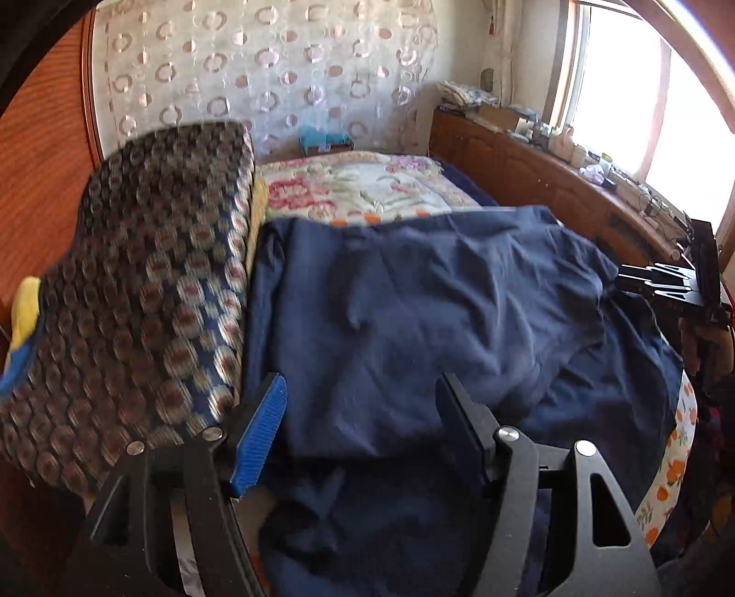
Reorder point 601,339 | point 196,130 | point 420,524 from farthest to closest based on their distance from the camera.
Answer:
point 601,339 → point 196,130 → point 420,524

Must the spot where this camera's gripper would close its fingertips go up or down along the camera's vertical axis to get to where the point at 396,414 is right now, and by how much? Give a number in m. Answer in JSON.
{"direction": "down", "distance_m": 0.022}

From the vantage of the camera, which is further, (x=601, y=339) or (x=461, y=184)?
(x=461, y=184)

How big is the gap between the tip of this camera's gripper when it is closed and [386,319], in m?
0.066

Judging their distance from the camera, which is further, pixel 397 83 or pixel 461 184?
pixel 397 83

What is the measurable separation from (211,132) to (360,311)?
0.681 feet

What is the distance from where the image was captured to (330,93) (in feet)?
4.920

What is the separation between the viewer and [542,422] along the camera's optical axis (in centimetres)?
16.1

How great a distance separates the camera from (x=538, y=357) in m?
0.197

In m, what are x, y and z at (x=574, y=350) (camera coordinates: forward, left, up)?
(0.204, -0.197, -0.038)

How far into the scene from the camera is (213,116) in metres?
1.318

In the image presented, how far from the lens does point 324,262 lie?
0.727 ft

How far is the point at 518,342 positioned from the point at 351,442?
0.153m

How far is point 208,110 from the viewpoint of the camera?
1.268 metres

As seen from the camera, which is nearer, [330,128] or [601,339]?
[601,339]

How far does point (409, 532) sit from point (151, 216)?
9.51 inches

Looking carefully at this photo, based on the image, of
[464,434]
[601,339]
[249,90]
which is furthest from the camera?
[249,90]

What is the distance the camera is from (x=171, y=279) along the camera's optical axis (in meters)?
0.115

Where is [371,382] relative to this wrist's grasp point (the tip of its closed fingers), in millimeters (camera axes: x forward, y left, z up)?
(25, -6, -7)

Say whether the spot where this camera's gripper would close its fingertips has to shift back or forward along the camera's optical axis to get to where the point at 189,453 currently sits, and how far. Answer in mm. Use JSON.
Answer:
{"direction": "back", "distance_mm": 69}

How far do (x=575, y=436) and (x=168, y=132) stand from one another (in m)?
0.425

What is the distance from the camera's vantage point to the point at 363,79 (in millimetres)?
1462

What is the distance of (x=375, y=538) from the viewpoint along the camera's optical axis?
11.4cm

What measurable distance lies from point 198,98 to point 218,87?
140 mm

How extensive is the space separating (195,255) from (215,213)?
0.032 metres

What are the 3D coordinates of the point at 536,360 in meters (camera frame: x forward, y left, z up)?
(0.194, -0.141, -0.042)

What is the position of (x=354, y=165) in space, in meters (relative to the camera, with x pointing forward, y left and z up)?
(1.170, 0.029, 0.649)
